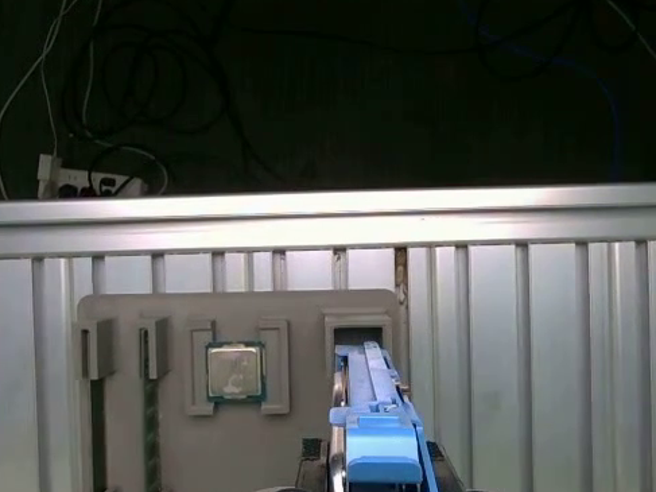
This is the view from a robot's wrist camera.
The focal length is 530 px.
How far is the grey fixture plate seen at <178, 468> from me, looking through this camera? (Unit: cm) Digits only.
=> 34.4
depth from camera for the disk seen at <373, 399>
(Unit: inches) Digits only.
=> 7.0
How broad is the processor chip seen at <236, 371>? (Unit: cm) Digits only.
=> 3.6
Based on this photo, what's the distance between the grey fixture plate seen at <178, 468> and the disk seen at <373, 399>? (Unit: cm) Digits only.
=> 22.2
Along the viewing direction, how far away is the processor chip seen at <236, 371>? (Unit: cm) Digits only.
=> 33.0
